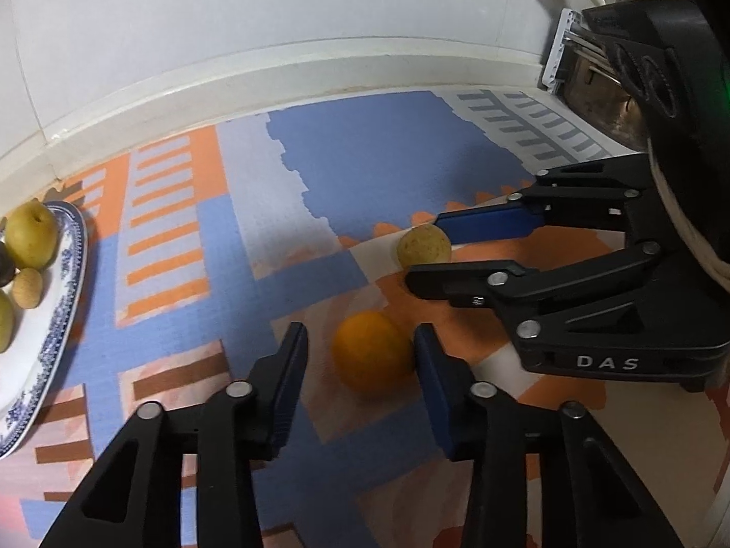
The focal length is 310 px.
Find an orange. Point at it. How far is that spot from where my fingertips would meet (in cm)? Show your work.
Where the fingertips would meet: at (359, 333), depth ≈ 13.1 cm
Orange: at (374, 359), depth ≈ 10.7 cm
Forward = object depth - fingertip depth = 10.7 - 13.1 = -2.4 cm
Right of the fingertips ≈ 0.5 cm
Down from the fingertips ≈ 0.4 cm
Distance = √(forward² + right² + down²) = √((-2.4)² + 0.5² + 0.4²) = 2.5 cm
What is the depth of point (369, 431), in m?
0.110
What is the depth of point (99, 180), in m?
0.199
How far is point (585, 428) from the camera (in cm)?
5.4
